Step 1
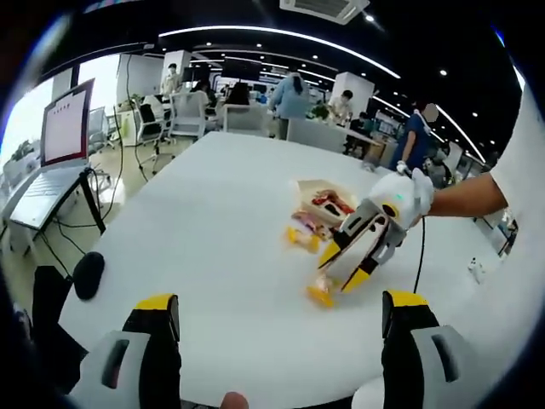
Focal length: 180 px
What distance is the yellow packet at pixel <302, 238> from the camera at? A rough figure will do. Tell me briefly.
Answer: Depth: 37 cm.
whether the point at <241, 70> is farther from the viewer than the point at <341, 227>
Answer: Yes
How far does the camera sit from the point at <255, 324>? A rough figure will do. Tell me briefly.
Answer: 22 cm from the camera.
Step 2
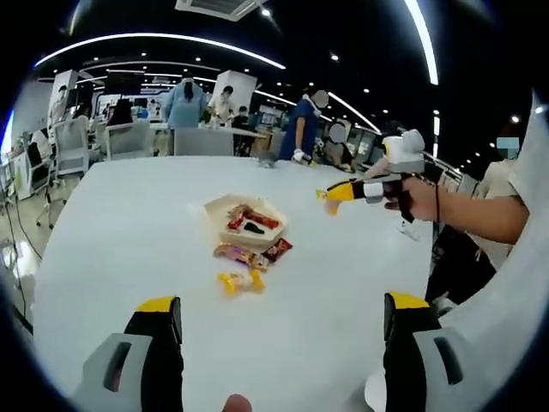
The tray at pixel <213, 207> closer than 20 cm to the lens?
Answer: No
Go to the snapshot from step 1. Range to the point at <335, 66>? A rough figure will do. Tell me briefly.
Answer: About 414 cm.
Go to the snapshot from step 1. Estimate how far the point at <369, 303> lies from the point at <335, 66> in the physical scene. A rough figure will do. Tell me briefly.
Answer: They're about 631 cm apart.
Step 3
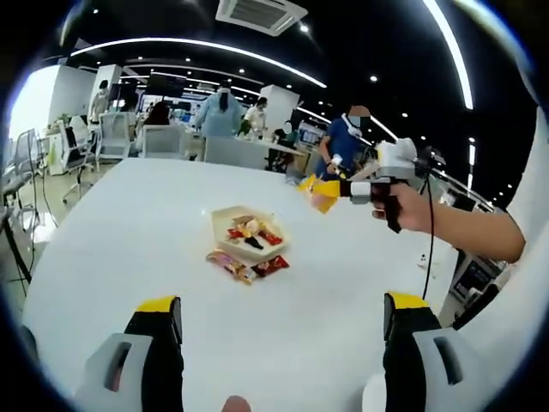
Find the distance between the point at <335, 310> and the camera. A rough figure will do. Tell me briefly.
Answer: 32 cm or so.
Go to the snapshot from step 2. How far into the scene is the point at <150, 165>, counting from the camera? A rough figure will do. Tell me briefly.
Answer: Close to 67 cm.
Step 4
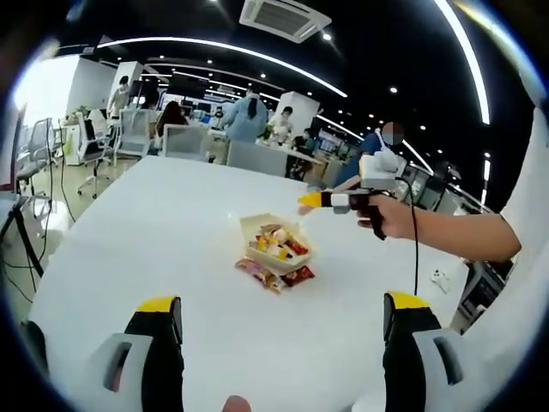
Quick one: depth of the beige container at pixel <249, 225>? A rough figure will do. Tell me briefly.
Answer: The beige container at pixel <249, 225> sits about 49 cm away.
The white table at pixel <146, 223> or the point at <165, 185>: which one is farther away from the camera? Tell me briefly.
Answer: The point at <165, 185> lies farther out.
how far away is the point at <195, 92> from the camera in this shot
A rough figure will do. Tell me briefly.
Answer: The camera is 205 cm from the point at <195, 92>.
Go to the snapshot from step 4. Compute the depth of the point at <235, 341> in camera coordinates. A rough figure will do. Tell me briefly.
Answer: Maybe 21 cm.
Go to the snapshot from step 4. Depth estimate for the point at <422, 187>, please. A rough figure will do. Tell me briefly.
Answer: Looks like 444 cm.
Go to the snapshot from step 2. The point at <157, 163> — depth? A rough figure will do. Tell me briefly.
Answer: Close to 70 cm.
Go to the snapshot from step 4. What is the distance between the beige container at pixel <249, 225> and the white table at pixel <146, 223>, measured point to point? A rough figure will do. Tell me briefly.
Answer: roughly 28 cm
